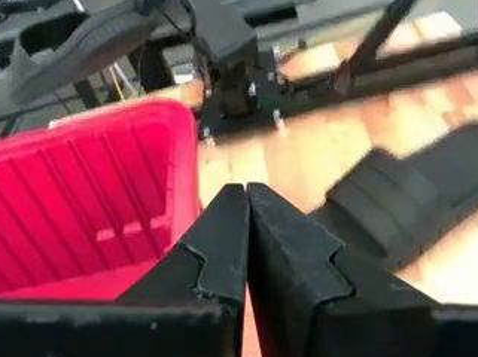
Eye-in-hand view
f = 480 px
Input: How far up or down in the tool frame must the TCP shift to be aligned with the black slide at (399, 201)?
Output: down: 6.9 inches
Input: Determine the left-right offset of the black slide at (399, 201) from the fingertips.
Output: right: 7.1 inches
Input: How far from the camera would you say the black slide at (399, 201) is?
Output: 18.3 inches
